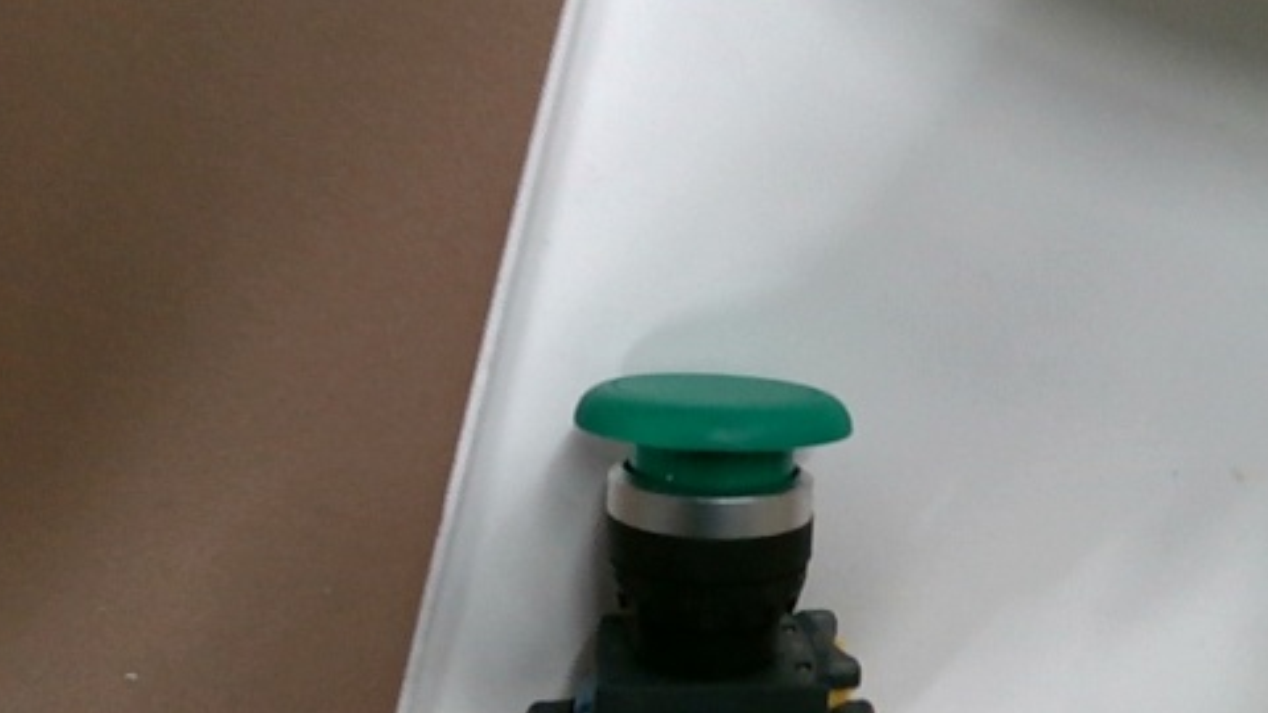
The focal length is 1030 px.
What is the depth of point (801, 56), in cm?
22.0
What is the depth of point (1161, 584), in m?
0.235
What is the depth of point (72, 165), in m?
0.219
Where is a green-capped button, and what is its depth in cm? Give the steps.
Pixel: (704, 431)
Opposite edges: (595, 434), (849, 434)
Span in the image = 849 - 595 = 254 px
Actual span ≈ 3.9 cm
Distance from the camera = focal length · actual span / span in the image = 1030 · 3.9 / 254 = 15.8 cm
